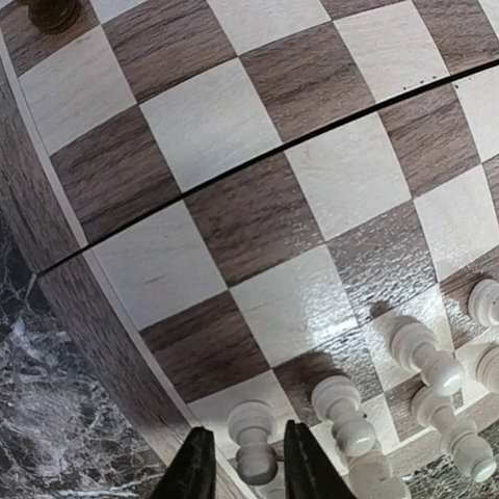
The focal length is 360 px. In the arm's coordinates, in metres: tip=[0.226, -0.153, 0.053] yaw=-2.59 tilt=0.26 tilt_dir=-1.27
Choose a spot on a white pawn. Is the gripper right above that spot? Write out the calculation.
White pawn: pixel (471, 452)
Spot straight below the gripper: (250, 439)
Error right in the image ≈ 0.065 m
Error up in the image ≈ -0.006 m
Image right, in the arm's axes = (cos(yaw), sin(yaw)) = (cos(-2.59), sin(-2.59)) = (-0.852, -0.524)
Image up, in the arm's axes = (-sin(yaw), cos(yaw)) = (0.524, -0.852)
Move = error right × image right + error up × image up = 0.065 × (-0.852, -0.524) + (-0.006) × (0.524, -0.852) = (-0.059, -0.029) m
Target = tip + move = (0.226, -0.153) + (-0.059, -0.029) = (0.167, -0.182) m
Distance to move = √((-0.059)² + (-0.029)²) = 0.066 m
Lined up (within 0.02 m)? 0.066 ≥ 0.02, so no
